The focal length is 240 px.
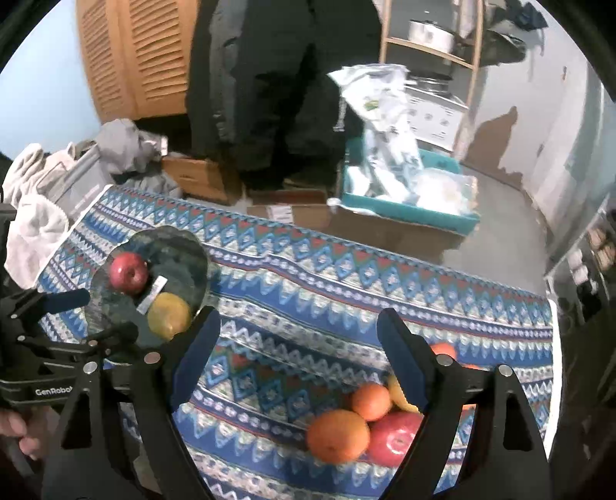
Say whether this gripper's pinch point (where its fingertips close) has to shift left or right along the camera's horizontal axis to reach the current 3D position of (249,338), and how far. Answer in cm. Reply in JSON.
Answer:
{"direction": "left", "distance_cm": 6.1}

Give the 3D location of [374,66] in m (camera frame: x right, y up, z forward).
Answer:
(0.173, 0.412, 0.399)

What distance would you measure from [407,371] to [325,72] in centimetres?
58.5

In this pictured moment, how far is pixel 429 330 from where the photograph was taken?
0.296 m

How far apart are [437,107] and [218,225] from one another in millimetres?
673

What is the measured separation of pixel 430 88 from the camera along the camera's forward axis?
22.27 inches

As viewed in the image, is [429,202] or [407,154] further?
[407,154]

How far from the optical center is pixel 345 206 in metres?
0.514

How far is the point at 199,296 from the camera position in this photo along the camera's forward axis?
12.17 inches

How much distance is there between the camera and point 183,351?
0.076 m

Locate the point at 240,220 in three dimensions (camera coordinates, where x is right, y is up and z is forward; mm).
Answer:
(-101, 49, 405)

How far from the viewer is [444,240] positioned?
1.699 ft

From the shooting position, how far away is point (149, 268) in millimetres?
366

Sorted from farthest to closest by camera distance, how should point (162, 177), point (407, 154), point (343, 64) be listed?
point (162, 177) > point (407, 154) > point (343, 64)

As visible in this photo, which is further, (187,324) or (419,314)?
(419,314)

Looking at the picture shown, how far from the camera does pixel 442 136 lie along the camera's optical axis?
0.578 metres

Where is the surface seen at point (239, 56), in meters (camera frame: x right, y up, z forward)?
(-0.132, 0.438, 0.398)

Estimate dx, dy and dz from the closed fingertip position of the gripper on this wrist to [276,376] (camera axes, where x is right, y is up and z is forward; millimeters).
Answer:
(-27, -117, 126)

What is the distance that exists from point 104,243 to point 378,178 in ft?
2.150

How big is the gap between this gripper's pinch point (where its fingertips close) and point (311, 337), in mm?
180

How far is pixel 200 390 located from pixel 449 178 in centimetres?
61.4

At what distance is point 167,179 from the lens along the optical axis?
896 mm

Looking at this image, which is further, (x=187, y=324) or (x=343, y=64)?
(x=343, y=64)

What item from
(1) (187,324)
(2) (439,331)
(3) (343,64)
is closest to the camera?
(1) (187,324)

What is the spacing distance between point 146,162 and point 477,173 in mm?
1921

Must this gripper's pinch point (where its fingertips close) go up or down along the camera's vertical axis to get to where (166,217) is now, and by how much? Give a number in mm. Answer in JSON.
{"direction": "up", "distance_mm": 99}

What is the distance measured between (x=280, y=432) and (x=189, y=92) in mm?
785
